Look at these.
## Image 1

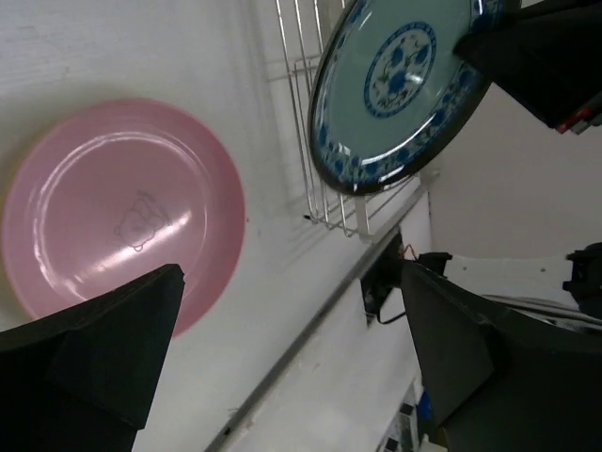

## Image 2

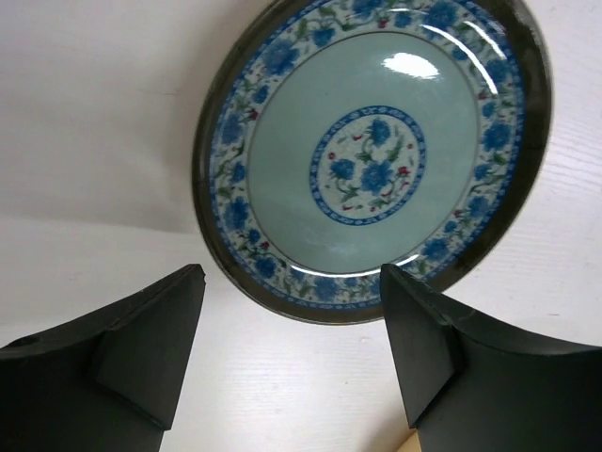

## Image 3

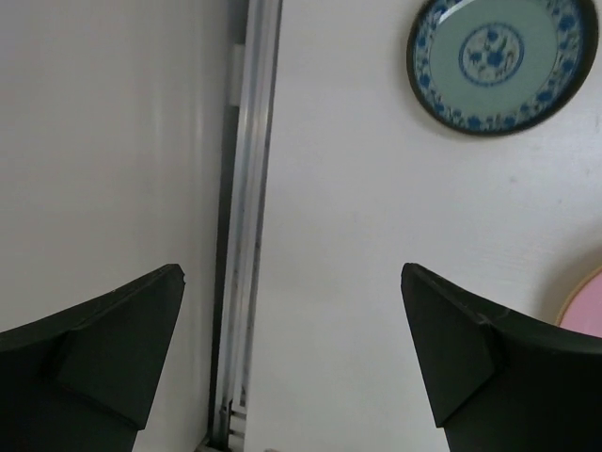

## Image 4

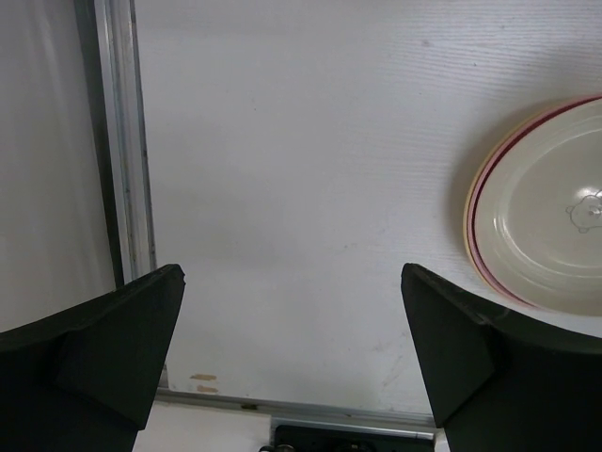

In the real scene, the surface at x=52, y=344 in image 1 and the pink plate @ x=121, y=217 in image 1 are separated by 23.6 centimeters, point to point.
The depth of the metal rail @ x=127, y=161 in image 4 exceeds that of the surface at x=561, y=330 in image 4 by 28.8 centimeters.
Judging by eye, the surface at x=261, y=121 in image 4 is 33.4 centimeters from the camera.
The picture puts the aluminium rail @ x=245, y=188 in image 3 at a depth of 42.8 centimeters.
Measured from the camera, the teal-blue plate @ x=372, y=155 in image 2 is 15.6 centimeters away.
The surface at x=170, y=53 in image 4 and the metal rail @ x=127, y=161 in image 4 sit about 11.4 centimeters from each other.
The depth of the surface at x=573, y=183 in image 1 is 76.3 centimeters.
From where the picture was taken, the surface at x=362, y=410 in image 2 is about 26.1 centimeters away.
